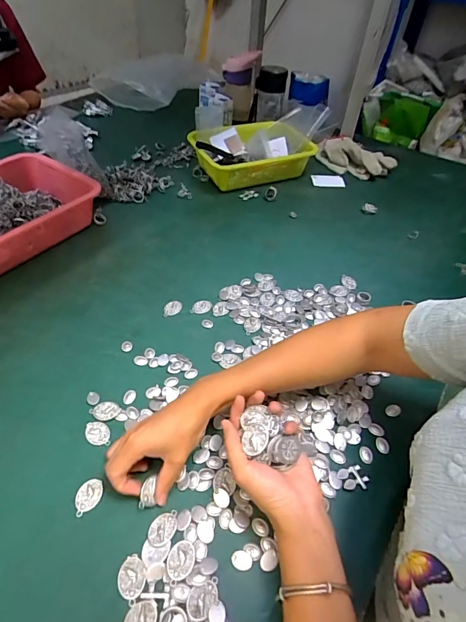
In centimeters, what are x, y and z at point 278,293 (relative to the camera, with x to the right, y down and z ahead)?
(7.5, -2.9, 61.7)

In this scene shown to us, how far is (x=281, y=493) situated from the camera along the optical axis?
1.108 feet

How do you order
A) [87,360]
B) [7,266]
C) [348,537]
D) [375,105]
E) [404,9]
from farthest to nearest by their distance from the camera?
[375,105]
[404,9]
[7,266]
[87,360]
[348,537]

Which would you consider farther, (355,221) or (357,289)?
(355,221)

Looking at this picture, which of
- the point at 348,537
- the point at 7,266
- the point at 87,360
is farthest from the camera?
the point at 7,266

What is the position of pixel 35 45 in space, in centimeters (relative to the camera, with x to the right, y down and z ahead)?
(-105.3, -141.8, 199.4)

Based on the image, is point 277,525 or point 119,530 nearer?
point 277,525

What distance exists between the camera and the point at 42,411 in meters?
0.450

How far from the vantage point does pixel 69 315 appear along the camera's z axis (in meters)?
0.553

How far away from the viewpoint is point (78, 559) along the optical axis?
35.5 centimetres

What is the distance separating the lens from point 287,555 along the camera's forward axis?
317 mm

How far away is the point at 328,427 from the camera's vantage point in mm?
462

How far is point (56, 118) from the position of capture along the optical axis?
1.006 metres

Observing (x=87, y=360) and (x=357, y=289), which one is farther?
(x=357, y=289)

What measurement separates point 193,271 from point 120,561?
0.429m

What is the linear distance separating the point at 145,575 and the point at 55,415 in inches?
8.07

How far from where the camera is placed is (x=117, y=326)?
0.550 meters

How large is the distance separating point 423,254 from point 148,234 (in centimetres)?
53.0

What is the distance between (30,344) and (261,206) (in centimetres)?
51.9

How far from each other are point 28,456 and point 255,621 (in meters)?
0.283

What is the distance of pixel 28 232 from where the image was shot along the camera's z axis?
0.617 m

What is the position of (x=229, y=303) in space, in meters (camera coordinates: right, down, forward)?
(-0.005, -0.013, 0.595)

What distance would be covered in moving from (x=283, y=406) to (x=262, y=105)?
85.4 centimetres
